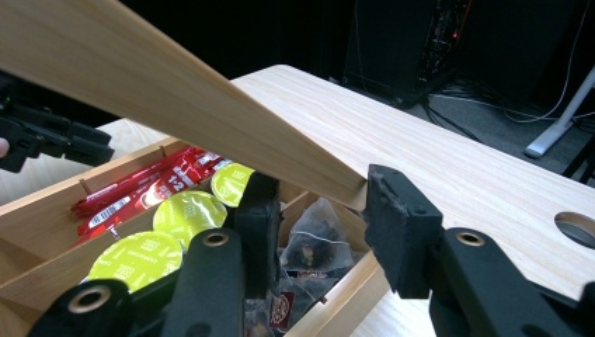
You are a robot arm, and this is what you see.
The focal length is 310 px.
Say how much deeper the surface at column 66, row 209 sits than the surface at column 301, row 305. (Unit: millimetres) Just the number.
Answer: 73
Let me check the distance from the surface at column 16, row 174 to the surface at column 350, row 159. (Unit: millimetres) Just the number.
Answer: 412
Where along the depth axis is the lid at column 176, row 106, counting from the camera? (Unit: millimetres) Just the number.
Answer: 51
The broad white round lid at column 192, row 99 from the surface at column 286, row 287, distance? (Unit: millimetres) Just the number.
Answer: Not in frame.
